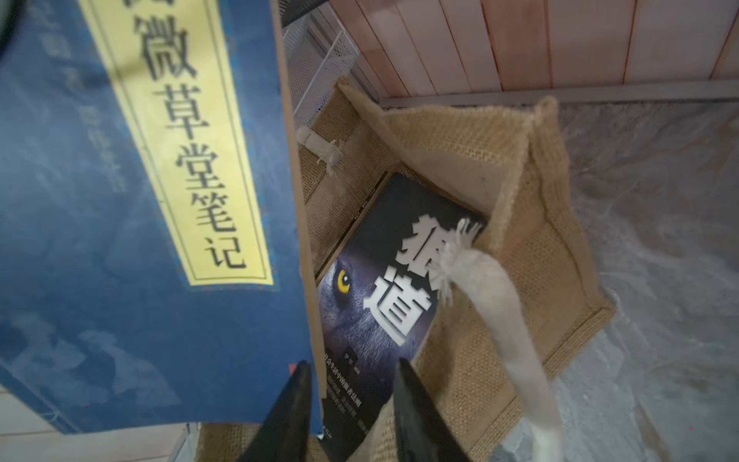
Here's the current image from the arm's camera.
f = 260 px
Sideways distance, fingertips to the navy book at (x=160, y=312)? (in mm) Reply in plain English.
77 mm left to line up with the navy book at (x=160, y=312).
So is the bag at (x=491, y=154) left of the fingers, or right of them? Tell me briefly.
Looks like right.
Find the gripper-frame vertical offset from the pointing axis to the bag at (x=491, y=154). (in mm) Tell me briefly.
Estimate: 67 mm up.
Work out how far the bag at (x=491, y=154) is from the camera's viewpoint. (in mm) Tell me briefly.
Approximately 101 mm.
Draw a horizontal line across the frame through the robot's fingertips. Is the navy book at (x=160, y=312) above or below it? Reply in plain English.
The navy book at (x=160, y=312) appears above the robot's fingertips in the frame.
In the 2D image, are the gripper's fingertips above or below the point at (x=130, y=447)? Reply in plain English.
The gripper's fingertips appear above the point at (x=130, y=447) in the 2D image.
